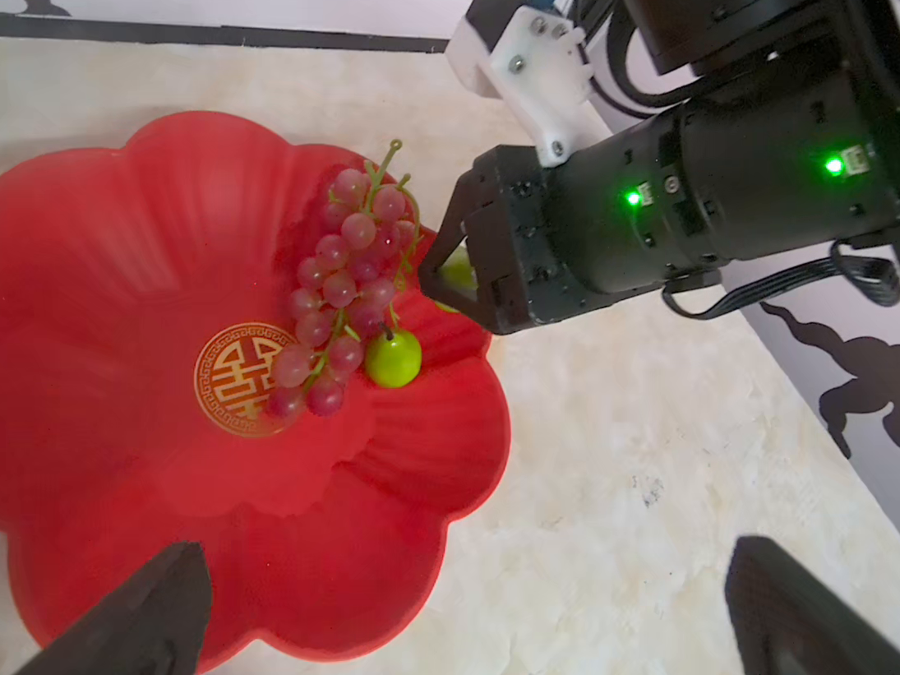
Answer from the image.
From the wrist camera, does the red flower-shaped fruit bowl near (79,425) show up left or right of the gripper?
Left
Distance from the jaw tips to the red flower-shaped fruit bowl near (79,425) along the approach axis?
12.0 cm
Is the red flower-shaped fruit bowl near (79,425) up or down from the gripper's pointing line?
Down
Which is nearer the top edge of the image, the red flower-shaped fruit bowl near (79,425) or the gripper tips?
The red flower-shaped fruit bowl near (79,425)
